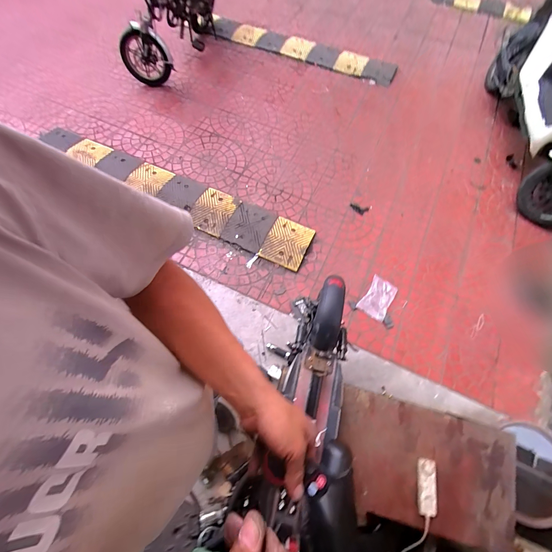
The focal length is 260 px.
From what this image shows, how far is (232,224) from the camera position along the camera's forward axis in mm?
1575

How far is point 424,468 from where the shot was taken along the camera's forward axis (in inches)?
33.29

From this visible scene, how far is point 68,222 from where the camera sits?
0.664 feet

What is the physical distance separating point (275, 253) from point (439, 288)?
94.7 centimetres

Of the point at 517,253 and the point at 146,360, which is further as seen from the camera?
the point at 517,253

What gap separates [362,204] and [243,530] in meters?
1.766

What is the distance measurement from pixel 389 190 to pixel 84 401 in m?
1.918

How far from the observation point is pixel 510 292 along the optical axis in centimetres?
147.9

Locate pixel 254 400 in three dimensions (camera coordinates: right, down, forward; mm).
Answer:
(-28, 158, 335)

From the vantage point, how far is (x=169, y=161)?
5.875 ft

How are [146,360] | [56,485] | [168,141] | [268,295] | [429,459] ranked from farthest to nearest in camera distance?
[168,141], [268,295], [429,459], [146,360], [56,485]

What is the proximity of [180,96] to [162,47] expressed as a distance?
30.7cm

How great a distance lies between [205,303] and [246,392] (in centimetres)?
13.1

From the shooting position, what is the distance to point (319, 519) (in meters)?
0.638

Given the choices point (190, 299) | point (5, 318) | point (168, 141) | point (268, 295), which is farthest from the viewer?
point (168, 141)

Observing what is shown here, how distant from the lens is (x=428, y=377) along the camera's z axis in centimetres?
129.6

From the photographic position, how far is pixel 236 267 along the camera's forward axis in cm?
149.9

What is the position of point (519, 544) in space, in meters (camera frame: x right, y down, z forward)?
(0.941, 1.037, 1.018)

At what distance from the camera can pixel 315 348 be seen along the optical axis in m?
0.952

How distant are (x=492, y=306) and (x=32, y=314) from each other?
73.22 inches

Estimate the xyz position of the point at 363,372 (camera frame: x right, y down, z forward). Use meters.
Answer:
(0.428, 0.470, 1.284)

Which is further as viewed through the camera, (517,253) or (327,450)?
(517,253)

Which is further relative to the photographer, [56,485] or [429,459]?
[429,459]
